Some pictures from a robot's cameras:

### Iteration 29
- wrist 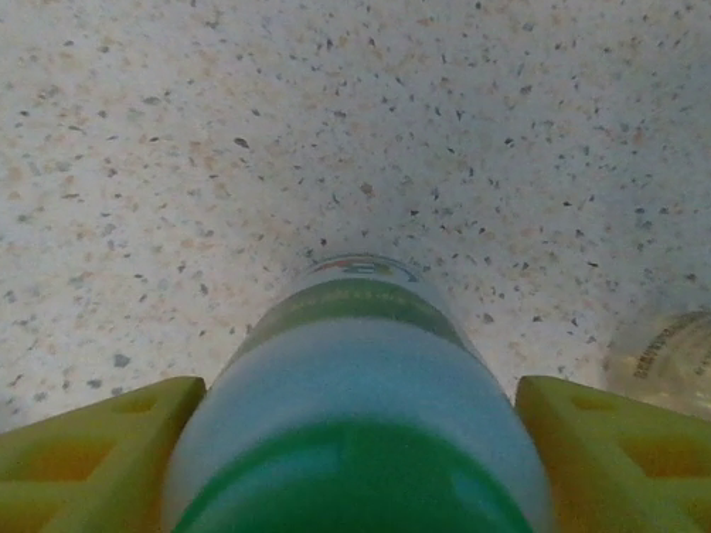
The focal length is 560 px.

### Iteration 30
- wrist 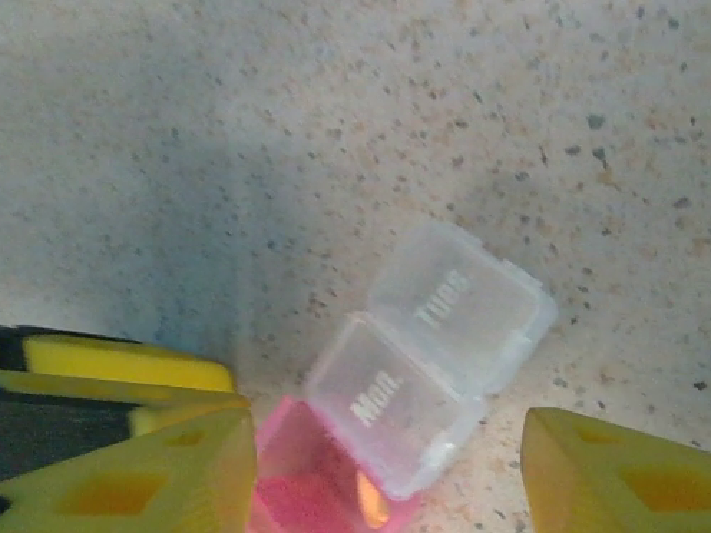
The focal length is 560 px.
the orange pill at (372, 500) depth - 14.3 cm
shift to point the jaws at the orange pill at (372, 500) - left 0.3 cm and down 5.3 cm
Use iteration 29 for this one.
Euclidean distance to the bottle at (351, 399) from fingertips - 3.1 cm
